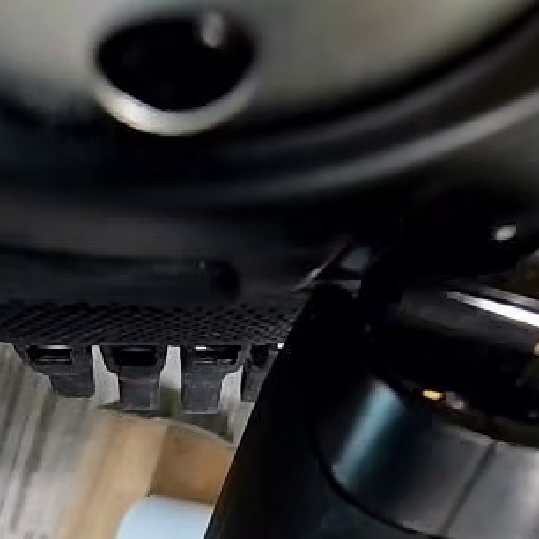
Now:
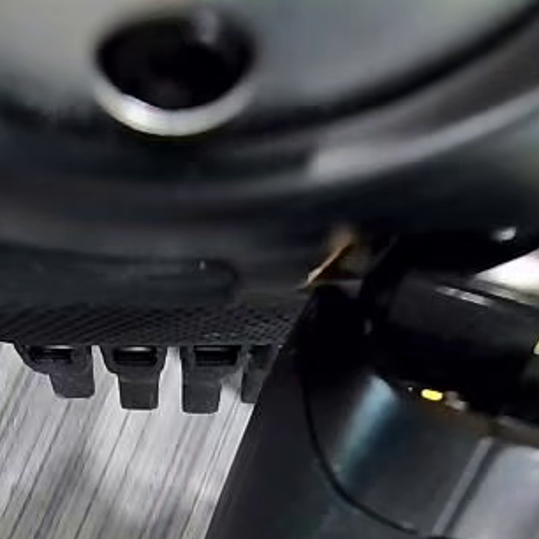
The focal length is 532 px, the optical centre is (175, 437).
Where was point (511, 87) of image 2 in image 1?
on the gripper
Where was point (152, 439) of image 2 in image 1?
out of view
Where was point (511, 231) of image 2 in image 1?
on the gripper
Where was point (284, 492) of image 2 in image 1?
on the gripper
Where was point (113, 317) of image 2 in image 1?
on the gripper
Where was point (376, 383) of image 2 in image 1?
on the gripper
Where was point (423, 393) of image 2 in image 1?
on the gripper
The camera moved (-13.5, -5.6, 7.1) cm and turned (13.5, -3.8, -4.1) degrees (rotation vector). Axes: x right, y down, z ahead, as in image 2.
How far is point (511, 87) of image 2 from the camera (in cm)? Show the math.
In image 1: it moves with the camera, so can't triangulate
Estimated depth ≈ 3.9 cm
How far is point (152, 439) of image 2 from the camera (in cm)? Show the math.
In image 1: out of view, so can't triangulate
Estimated depth ≈ 54.7 cm
